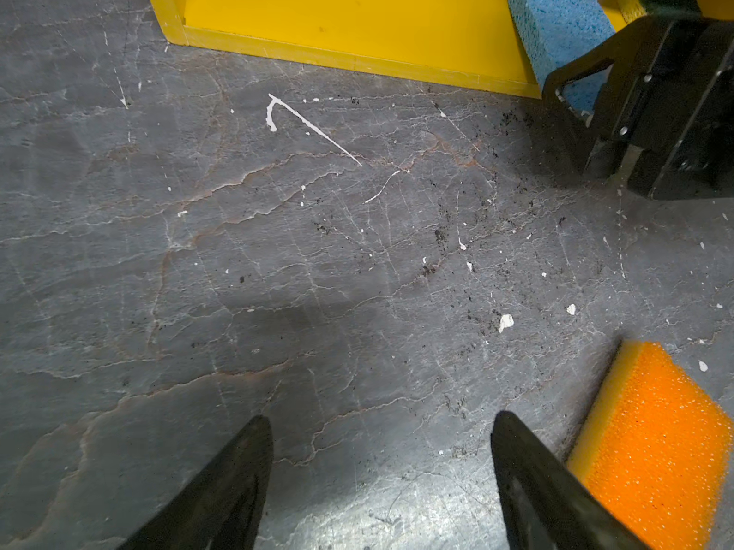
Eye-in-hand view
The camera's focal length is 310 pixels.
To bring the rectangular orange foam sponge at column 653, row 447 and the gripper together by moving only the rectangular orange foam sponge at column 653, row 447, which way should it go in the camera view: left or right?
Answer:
left
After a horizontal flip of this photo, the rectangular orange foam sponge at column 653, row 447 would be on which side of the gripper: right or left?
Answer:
left
